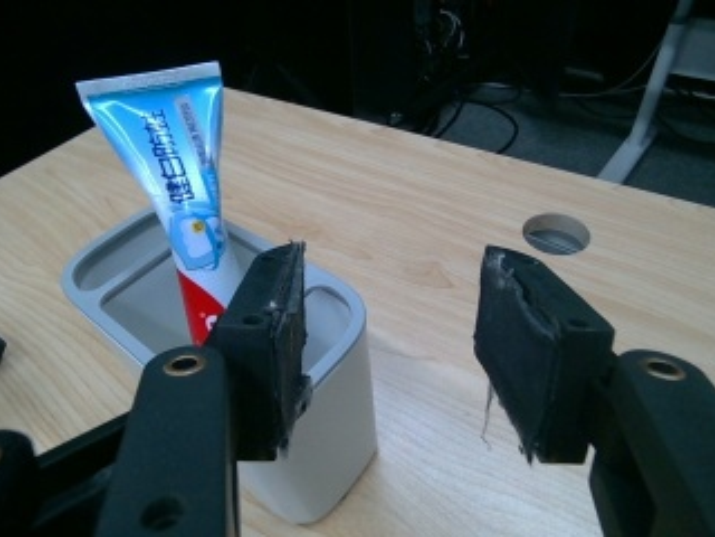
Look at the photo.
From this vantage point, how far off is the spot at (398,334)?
approx. 0.325 m
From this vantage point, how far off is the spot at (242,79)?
approx. 1.428 m
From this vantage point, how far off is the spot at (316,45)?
approx. 1.423 m
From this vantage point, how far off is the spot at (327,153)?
approx. 0.495 m
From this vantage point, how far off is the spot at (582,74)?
approx. 1.869 m
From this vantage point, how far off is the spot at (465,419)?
approx. 0.277 m
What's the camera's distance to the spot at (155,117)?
approx. 0.203 m
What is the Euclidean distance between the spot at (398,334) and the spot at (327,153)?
approx. 0.241 m
